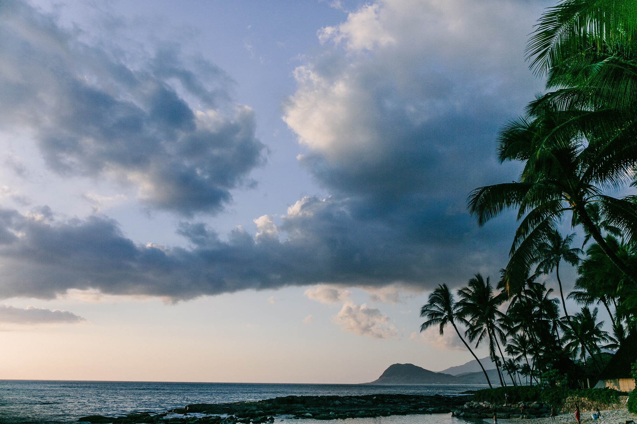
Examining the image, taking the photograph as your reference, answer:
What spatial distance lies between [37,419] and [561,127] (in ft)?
119

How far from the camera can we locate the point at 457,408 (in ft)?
127

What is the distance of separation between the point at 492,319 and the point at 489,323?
0.48 metres

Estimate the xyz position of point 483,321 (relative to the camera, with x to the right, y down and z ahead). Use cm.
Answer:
(1493, 997, 3528)

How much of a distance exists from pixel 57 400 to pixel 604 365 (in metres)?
67.2

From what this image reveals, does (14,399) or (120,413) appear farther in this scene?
(14,399)

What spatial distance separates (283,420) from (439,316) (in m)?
18.4

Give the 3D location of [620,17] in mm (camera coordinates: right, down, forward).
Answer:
(5445, -3502, 7008)

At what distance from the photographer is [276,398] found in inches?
1721

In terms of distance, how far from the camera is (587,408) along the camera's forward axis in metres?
21.9

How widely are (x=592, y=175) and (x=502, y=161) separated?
104 inches

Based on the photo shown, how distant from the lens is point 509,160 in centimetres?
1293

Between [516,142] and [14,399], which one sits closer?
[516,142]

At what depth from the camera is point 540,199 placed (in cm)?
1129

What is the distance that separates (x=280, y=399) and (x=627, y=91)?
43046 mm

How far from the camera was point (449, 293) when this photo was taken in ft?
129

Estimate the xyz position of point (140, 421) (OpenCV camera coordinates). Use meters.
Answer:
(-12.51, 14.71, 27.30)

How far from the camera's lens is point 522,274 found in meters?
12.4

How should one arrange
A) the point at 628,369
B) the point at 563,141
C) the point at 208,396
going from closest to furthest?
the point at 563,141
the point at 628,369
the point at 208,396

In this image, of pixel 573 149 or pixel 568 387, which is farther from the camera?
pixel 568 387

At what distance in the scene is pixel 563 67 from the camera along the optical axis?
9688mm

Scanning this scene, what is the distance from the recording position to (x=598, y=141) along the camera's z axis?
1055 cm

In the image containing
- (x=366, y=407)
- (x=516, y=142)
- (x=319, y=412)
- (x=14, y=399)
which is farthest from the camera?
(x=14, y=399)
